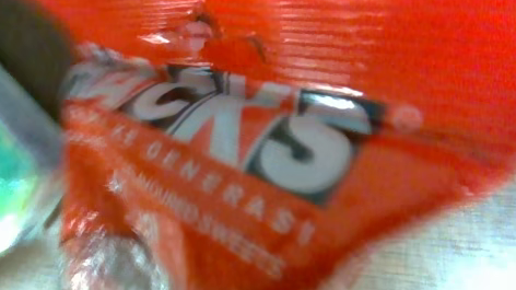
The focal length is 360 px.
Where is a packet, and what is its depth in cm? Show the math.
Pixel: (289, 120)
Edges: (66, 191), (489, 191)
Size in the image = 489 − 66 = 423 px
Actual size ≈ 11.4 cm
Distance = focal length × actual size ÷ size in the image = 360 × 11.4 ÷ 423 = 9.7 cm
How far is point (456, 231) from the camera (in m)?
0.097
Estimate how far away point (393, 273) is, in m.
0.107
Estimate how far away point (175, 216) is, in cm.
8.1
